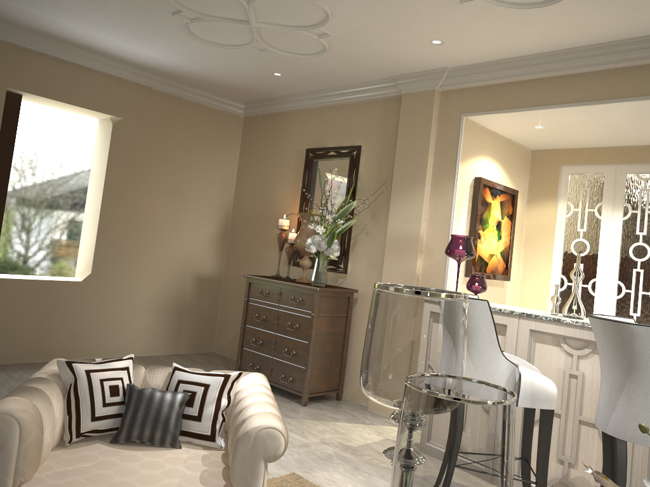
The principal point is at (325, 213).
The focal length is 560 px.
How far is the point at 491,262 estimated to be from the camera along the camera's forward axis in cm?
403

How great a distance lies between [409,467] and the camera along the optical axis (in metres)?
1.09

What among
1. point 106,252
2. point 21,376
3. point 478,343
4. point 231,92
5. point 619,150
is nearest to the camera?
point 478,343

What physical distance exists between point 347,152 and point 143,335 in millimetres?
2317

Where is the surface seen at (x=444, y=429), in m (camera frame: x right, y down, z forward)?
(0.22, 0.41, 1.06)

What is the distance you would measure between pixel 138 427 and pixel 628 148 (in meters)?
3.75

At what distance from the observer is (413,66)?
3.85 metres

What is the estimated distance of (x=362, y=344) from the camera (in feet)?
13.5

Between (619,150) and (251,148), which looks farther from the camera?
(251,148)

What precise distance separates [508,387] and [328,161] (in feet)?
8.66

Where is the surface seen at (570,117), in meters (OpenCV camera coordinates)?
(1.54, -0.60, 3.51)

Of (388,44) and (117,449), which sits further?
(388,44)

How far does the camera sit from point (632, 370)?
6.41 ft

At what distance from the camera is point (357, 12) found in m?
3.07

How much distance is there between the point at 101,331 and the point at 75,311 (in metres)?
0.28

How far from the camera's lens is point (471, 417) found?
105 centimetres

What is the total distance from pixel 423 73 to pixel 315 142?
3.77ft

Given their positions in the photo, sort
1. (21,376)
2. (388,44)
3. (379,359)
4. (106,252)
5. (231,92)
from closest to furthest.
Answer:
(379,359)
(388,44)
(21,376)
(106,252)
(231,92)

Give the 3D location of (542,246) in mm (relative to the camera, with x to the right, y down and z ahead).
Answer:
(1693, 257, 4376)

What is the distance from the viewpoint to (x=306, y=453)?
2.94 metres

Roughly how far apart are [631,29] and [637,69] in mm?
241

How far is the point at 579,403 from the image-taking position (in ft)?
8.66

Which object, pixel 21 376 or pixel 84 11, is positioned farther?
pixel 21 376
